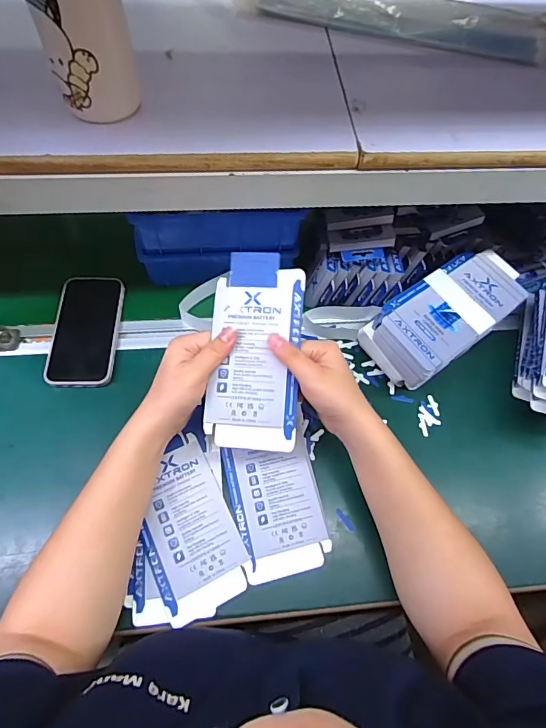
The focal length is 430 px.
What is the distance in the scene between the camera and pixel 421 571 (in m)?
0.374

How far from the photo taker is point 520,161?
0.376 m

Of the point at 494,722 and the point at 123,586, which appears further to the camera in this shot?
the point at 123,586

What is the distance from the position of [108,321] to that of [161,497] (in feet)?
0.732

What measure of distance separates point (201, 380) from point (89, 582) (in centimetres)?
19.3

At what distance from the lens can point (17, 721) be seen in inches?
8.45

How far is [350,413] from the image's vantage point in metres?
0.399

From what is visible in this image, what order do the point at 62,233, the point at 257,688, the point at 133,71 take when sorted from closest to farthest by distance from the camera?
the point at 257,688 → the point at 133,71 → the point at 62,233

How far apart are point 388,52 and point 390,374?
0.339m

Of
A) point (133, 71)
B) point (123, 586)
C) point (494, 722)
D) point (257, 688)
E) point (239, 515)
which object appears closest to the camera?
point (494, 722)

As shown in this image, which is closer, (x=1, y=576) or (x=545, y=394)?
(x=1, y=576)

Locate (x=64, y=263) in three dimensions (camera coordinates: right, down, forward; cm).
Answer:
(-39.3, -19.0, 80.5)

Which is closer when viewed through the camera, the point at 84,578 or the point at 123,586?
the point at 84,578

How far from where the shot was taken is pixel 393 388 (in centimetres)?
51.8

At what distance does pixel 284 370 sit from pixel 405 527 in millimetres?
180

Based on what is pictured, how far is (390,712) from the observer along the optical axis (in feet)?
0.813

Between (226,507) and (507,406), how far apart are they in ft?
1.158

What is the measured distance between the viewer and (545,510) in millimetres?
462

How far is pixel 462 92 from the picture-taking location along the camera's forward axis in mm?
410

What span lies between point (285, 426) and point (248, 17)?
43.4cm

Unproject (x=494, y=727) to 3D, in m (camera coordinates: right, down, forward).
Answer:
(0.116, 0.189, 0.223)

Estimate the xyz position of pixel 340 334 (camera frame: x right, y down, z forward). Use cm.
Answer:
(8.6, -3.8, 54.7)

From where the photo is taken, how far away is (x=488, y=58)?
437 millimetres
